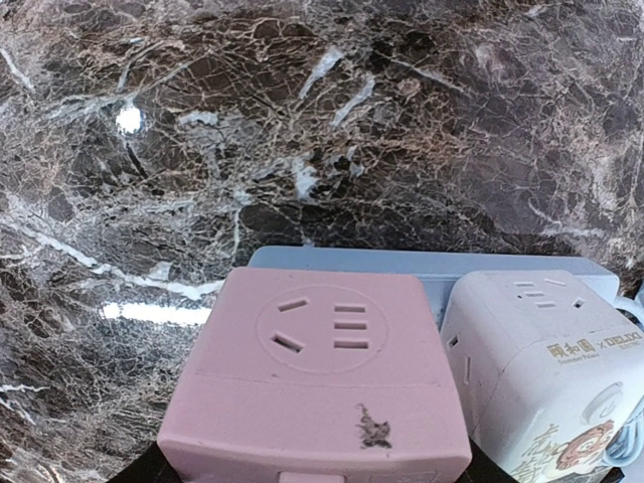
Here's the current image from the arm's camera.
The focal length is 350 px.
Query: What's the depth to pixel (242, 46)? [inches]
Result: 4.4 inches
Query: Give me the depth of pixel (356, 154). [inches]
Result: 5.0 inches
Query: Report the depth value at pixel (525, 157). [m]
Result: 0.126 meters
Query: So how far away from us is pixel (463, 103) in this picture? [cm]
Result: 11.9 centimeters
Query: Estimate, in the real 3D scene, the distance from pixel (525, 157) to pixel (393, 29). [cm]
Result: 7.6 centimeters
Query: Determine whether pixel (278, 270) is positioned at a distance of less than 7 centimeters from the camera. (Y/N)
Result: N
